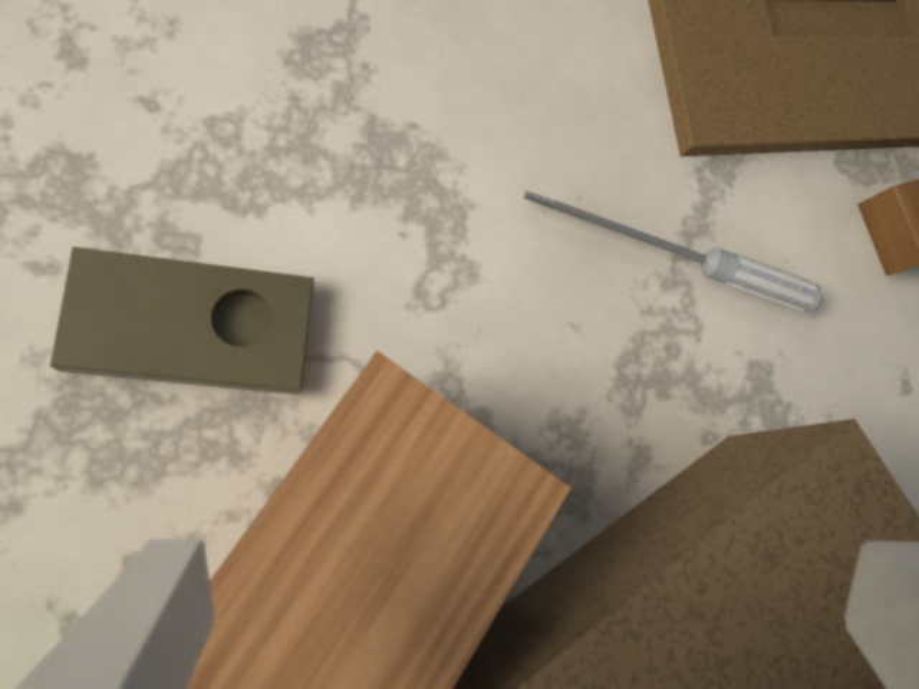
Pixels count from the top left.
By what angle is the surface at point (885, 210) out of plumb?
0°
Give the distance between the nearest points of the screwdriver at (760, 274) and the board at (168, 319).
7.3cm
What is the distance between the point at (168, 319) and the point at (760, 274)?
18.7cm
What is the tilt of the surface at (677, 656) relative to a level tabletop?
0°
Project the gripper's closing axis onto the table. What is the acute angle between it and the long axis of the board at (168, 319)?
4°
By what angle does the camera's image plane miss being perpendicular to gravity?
17°
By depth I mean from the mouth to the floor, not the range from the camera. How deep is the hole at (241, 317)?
0.6cm
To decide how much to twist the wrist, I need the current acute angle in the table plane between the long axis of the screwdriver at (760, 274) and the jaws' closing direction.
15°
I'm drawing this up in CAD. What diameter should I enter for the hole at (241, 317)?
1.7cm
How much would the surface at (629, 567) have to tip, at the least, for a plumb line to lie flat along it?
0°
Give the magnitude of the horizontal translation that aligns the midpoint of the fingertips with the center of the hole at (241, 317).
7.7cm
